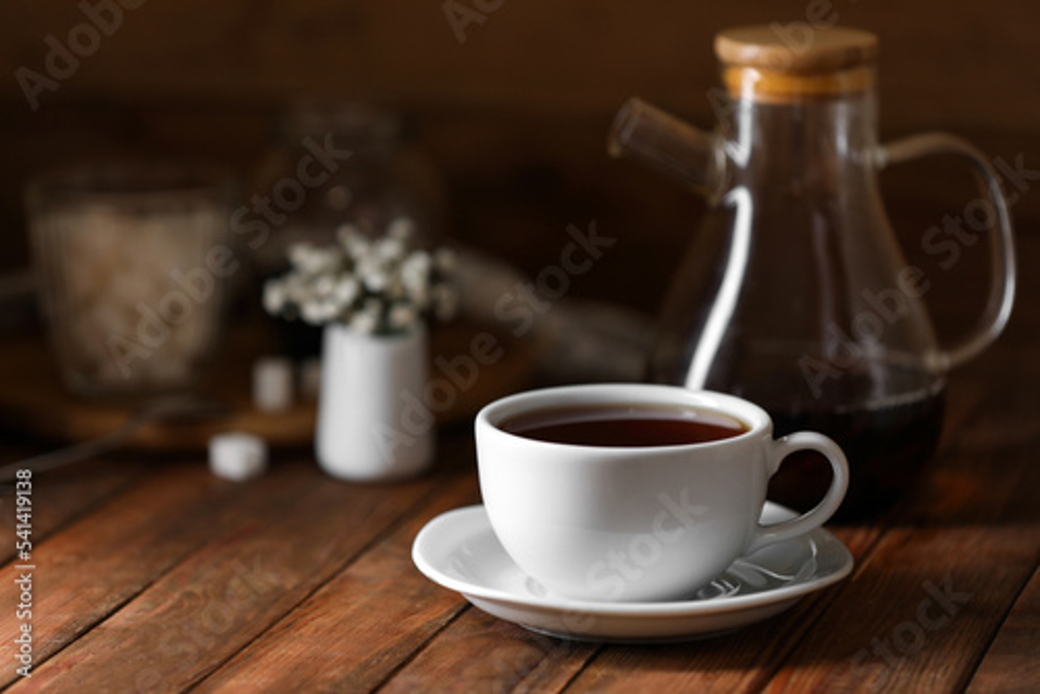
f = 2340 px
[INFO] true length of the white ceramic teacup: 12.2cm
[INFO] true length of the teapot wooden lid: 6.2cm
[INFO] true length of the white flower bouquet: 7.9cm
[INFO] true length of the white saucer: 15.0cm
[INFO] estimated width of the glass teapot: 14.3cm
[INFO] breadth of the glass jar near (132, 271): 10.7cm
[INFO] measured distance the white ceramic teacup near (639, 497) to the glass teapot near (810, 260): 18.4cm
